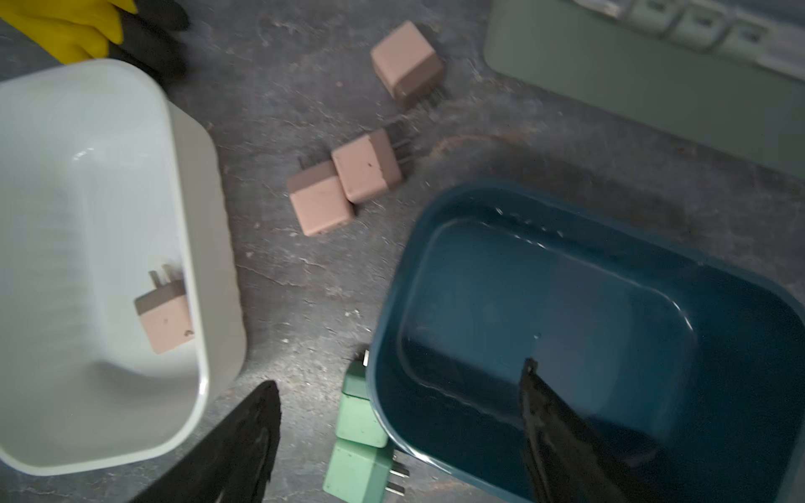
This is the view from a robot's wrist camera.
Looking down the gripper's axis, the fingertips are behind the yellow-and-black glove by 225 millimeters.
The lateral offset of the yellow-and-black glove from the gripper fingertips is 270 millimeters left.
